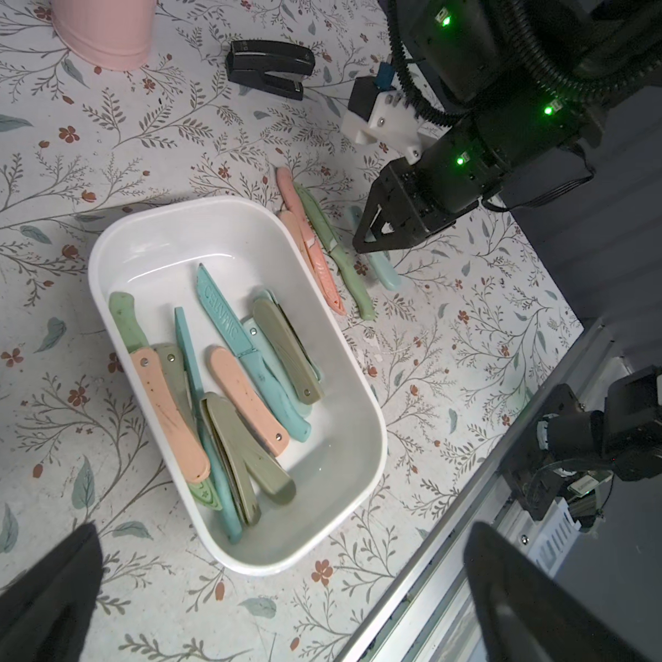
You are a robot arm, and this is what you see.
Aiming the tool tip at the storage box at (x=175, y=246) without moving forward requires 0.091 m to the left and 0.003 m up.
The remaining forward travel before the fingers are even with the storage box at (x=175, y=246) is 0.257 m.
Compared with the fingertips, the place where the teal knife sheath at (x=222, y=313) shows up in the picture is higher.
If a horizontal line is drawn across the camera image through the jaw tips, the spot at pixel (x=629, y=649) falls below it.
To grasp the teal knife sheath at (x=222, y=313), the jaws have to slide left.
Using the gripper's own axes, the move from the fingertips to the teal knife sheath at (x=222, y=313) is 0.052 m to the left, 0.049 m down and 0.241 m forward.
